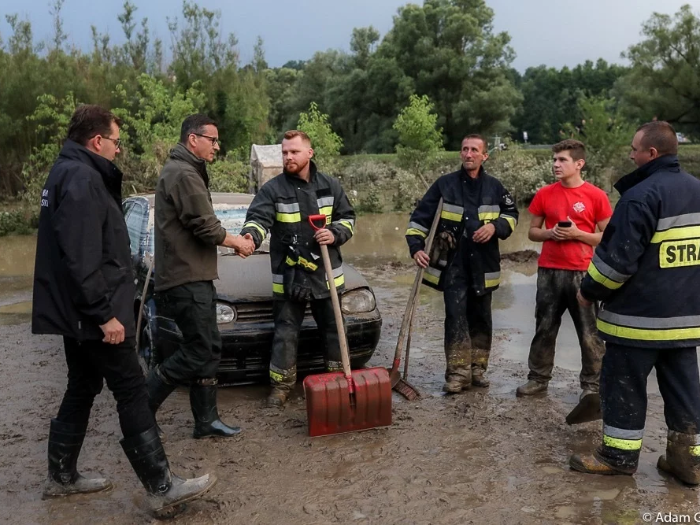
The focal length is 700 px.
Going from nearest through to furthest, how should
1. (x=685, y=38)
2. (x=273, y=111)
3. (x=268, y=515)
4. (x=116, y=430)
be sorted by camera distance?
(x=268, y=515), (x=116, y=430), (x=685, y=38), (x=273, y=111)

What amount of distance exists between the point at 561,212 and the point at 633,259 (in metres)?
1.55

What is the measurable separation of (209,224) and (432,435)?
204 centimetres

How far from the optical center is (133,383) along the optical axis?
3.64 meters

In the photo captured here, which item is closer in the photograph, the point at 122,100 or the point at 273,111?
the point at 122,100

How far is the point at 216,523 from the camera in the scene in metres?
3.61

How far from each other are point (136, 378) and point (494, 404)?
9.20ft

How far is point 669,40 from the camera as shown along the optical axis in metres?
40.9

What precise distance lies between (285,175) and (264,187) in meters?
0.20

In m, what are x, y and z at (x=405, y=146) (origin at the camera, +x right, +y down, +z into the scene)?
(1.84, -3.81, 23.06)

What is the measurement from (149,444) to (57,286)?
921 mm

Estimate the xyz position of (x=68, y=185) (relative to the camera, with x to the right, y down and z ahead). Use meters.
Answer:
(-1.36, -0.37, 3.43)

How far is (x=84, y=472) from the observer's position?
13.9 feet

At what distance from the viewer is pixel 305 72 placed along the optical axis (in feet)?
162

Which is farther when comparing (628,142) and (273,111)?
(273,111)

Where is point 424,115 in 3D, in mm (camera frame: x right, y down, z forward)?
(2368, -4658, 22147)

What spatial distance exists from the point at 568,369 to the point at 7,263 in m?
11.0

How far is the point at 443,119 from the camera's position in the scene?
1641 inches

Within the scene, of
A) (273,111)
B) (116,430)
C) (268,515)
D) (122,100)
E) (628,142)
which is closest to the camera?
(268,515)

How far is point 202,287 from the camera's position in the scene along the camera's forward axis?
4483 millimetres

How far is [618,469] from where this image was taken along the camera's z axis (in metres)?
3.95

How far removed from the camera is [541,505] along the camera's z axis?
370cm

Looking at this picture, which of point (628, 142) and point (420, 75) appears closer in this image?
point (628, 142)
